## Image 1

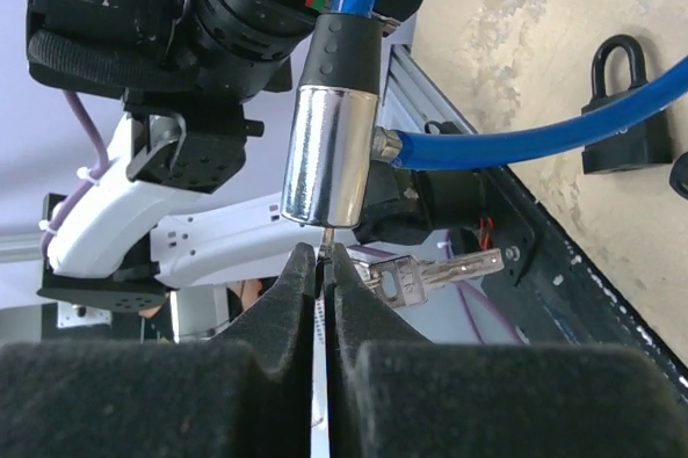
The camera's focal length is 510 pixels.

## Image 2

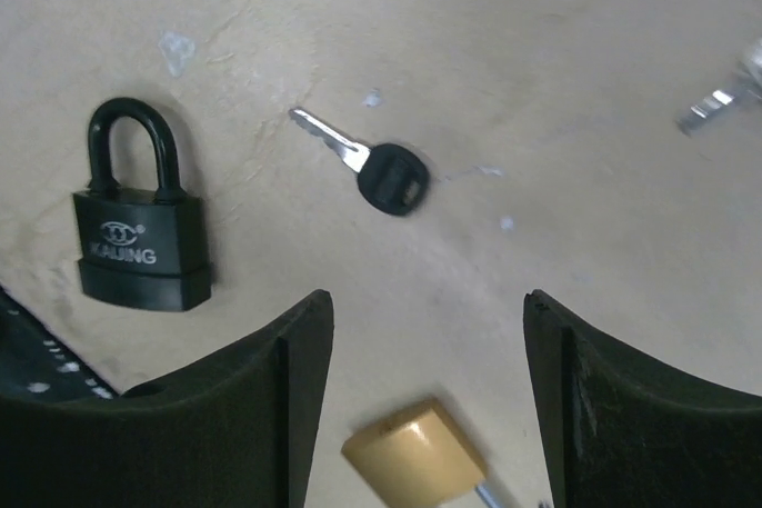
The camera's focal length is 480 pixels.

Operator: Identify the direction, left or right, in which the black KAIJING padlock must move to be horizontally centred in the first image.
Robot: left
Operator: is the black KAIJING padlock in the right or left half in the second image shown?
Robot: left
